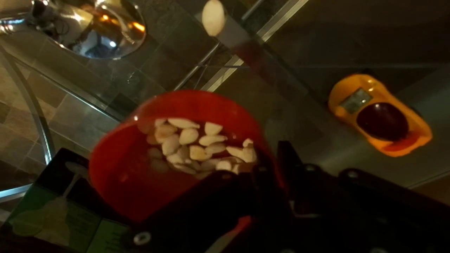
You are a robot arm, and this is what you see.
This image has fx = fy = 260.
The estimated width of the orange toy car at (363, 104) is 2.9 cm.
